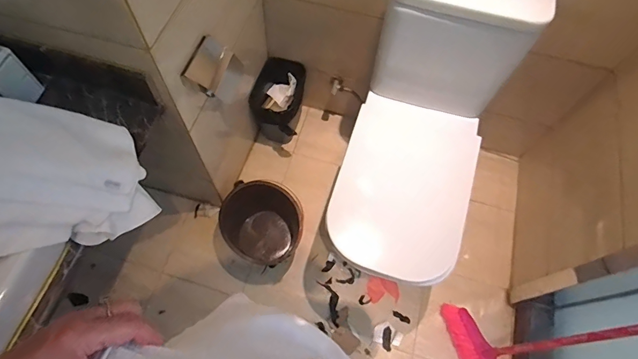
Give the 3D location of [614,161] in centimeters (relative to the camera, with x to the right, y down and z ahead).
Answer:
(70.8, -4.4, 98.9)

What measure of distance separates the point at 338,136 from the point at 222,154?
1.579 ft

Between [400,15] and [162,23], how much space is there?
21.48 inches

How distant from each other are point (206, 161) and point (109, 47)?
0.498m

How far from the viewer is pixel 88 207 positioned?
683 mm

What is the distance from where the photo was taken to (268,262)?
1.391 metres

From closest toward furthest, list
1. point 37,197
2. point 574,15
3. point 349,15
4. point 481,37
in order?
point 37,197 → point 481,37 → point 574,15 → point 349,15

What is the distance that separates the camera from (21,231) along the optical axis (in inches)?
24.09

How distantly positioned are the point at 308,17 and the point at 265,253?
0.829m

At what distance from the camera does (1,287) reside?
2.029 feet

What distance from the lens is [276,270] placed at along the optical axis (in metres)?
1.383

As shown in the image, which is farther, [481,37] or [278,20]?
[278,20]

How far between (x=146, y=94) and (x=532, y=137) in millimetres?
1294

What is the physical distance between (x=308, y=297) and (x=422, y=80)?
2.603 ft

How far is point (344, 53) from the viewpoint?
1404 millimetres

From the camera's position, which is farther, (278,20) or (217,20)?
(278,20)

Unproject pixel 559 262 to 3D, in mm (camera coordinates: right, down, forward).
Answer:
(660, 229, 1127)

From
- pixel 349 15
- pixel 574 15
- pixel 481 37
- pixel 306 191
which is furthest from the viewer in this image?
pixel 306 191

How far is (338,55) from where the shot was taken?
1.411 m

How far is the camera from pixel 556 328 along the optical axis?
1.187 m

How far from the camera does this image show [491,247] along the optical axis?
4.744ft

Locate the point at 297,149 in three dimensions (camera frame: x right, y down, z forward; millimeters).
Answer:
(-91, -125, 1606)

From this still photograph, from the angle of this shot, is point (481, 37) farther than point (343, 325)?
No
